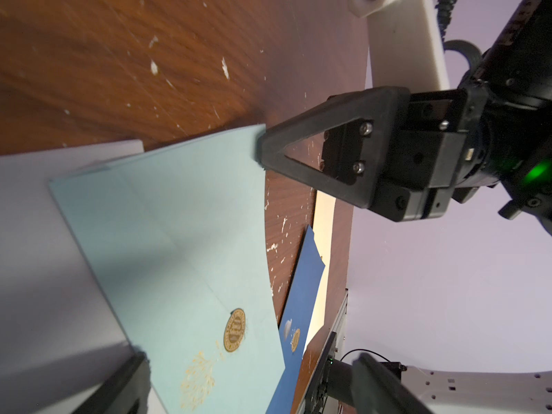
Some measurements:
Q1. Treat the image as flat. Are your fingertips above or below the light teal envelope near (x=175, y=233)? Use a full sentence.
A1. In the image, the fingertips are below the light teal envelope near (x=175, y=233).

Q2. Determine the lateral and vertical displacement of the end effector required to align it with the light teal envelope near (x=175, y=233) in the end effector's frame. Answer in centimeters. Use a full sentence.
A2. Aligning the claw with the light teal envelope near (x=175, y=233) in the gripper frame takes 3.3 cm to the left and 3.7 cm up.

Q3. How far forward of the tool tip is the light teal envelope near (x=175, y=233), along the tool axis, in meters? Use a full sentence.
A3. In the pointing direction, the distance still to close between the jaws and the light teal envelope near (x=175, y=233) is 0.030 m.

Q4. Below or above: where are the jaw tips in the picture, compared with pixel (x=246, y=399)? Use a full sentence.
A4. In the picture, the jaw tips are above pixel (x=246, y=399).

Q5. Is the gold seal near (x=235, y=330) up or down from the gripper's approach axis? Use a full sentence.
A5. In the gripper frame, the vertical direction toward the gold seal near (x=235, y=330) is down.

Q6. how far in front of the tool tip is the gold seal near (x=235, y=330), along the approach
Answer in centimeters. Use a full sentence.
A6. Along the gripper's pointing direction, the gold seal near (x=235, y=330) lies ahead of the fingertips by 4.8 cm.

